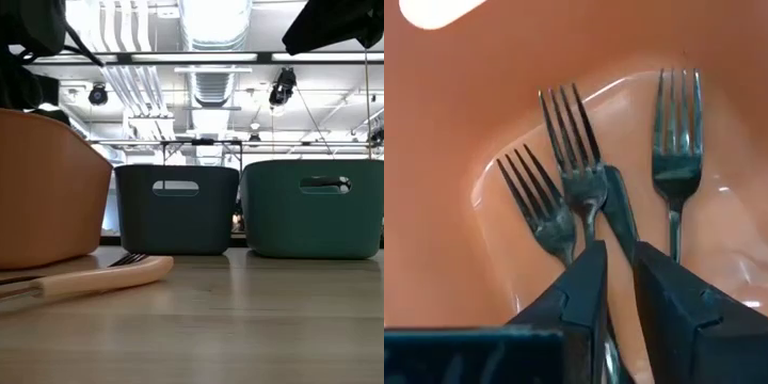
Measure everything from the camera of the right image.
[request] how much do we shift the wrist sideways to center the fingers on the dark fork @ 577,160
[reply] 16 millimeters left
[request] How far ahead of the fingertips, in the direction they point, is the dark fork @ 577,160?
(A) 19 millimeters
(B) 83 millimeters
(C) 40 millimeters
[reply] B
